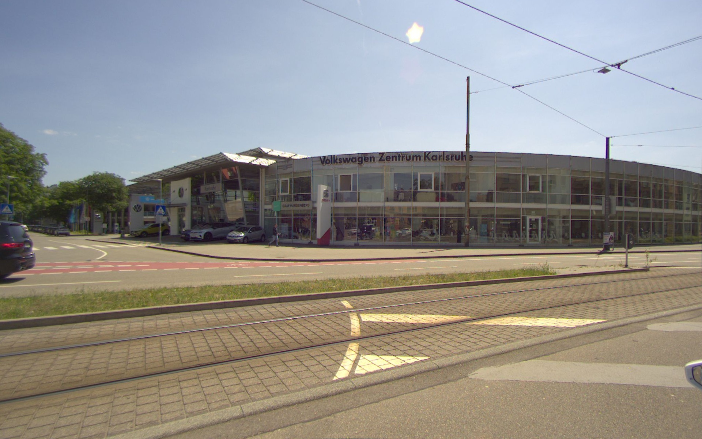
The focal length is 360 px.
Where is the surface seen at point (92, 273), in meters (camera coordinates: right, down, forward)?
(-7.96, 1.49, 10.97)

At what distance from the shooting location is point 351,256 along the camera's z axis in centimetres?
1860

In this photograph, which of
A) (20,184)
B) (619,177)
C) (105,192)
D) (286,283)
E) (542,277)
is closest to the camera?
(286,283)

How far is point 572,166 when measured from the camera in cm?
2963

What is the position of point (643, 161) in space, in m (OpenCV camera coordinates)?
(26.47, -5.32, 32.91)

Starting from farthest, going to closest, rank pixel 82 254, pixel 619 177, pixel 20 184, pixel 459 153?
pixel 20 184 > pixel 619 177 > pixel 459 153 > pixel 82 254

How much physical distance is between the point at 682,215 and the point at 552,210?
67.9 ft

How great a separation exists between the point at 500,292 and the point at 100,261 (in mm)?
15463

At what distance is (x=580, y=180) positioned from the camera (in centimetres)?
3520

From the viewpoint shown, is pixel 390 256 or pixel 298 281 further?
pixel 390 256

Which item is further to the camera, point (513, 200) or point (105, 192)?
point (105, 192)

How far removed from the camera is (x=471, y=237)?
97.6ft

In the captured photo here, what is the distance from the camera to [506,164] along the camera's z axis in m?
29.2

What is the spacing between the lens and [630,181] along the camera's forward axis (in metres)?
36.9

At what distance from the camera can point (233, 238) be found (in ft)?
101

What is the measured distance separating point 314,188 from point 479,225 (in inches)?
560

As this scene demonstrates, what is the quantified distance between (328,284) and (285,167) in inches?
1036

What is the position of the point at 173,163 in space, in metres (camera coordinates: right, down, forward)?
(-18.51, -5.79, 36.87)

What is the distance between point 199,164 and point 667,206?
4591 centimetres

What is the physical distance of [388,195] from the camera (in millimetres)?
29936

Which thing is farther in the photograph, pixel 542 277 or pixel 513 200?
pixel 513 200

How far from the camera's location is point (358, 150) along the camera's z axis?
1160 inches

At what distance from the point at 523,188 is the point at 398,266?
2401 cm
